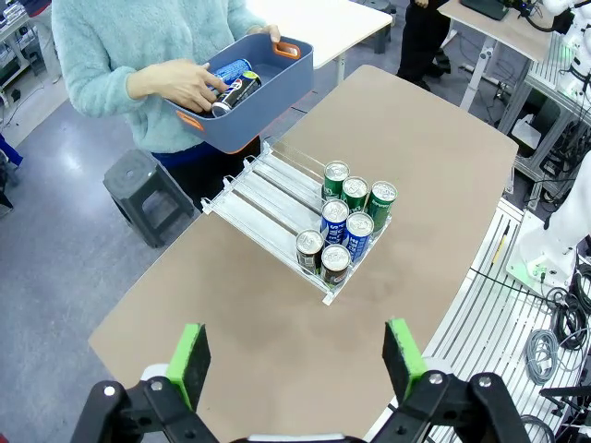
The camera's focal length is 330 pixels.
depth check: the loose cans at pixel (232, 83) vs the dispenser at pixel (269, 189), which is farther The dispenser.
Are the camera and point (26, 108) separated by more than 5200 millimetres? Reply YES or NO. NO.
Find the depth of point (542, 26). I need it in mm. Approximately 1337 millimetres.
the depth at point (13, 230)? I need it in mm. Approximately 1845 millimetres.
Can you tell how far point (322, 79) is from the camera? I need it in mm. Approximately 2398 millimetres.
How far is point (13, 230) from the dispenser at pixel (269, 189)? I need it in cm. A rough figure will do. Approximately 231 centimetres.
